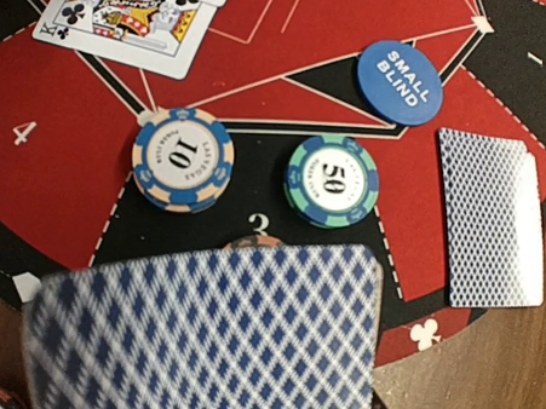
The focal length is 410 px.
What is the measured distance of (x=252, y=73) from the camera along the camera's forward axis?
0.596ft

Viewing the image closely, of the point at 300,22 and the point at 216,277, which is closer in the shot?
the point at 216,277

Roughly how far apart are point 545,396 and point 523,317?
0.052m

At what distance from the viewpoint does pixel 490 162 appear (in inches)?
7.57

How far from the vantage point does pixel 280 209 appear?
0.560 ft

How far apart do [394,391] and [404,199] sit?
0.289 ft

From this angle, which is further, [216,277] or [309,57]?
[309,57]

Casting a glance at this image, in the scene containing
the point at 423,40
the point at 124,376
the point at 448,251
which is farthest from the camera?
the point at 423,40

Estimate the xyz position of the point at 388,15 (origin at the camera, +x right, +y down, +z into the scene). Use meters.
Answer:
(0.064, -0.105, 0.204)

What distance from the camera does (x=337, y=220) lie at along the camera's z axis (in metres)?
0.163

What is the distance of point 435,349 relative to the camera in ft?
0.563

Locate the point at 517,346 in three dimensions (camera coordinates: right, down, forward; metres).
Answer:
(0.128, 0.075, 0.179)

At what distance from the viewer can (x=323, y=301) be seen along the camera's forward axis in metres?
0.063

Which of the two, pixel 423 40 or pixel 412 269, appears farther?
pixel 423 40

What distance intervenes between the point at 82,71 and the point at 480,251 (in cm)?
20.8

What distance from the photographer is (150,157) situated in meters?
0.152

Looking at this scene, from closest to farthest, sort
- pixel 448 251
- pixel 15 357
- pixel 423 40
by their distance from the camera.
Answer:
1. pixel 15 357
2. pixel 448 251
3. pixel 423 40

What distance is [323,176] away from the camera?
6.53 inches

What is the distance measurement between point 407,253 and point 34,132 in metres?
0.176

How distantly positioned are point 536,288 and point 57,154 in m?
0.243

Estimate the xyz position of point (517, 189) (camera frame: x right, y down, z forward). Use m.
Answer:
(0.131, -0.008, 0.192)

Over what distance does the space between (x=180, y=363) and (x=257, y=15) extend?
182 mm

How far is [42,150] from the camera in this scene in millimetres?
158
